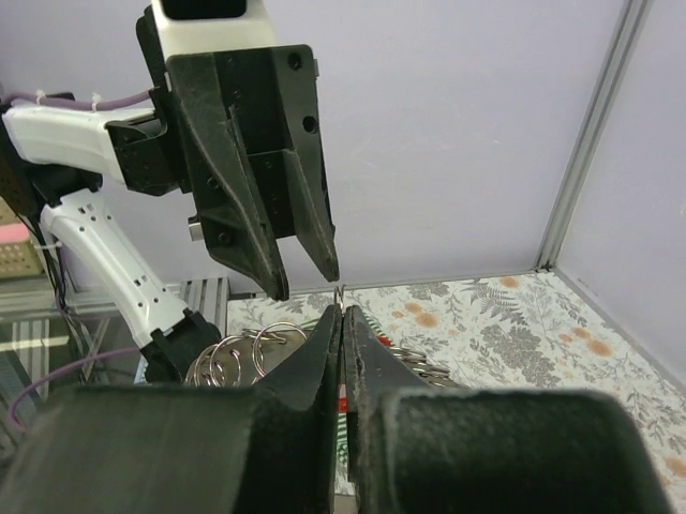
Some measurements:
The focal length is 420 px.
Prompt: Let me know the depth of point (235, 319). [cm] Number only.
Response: 75.1

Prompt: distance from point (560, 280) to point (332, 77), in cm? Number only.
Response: 63.6

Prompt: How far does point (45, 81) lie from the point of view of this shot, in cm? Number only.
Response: 60.8

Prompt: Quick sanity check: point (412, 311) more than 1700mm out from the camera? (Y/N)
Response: N.

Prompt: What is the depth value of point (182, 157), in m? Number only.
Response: 0.304

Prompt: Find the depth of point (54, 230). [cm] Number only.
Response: 47.7

